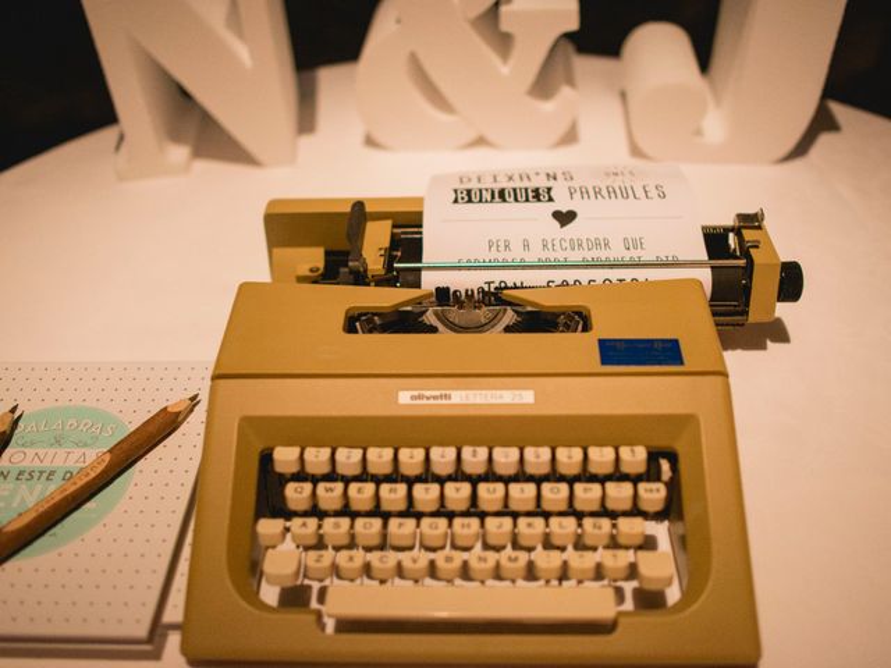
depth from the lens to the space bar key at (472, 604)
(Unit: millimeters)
Its depth is about 740 mm.

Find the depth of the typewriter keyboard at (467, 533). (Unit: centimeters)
That's 76.6 cm.

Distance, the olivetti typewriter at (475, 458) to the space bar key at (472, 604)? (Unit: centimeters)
~9.1 cm

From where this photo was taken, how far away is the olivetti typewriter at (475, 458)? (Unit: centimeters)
It's 77.3 cm away.

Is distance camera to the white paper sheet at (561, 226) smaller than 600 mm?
no

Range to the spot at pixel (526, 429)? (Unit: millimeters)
Roughly 777 mm.

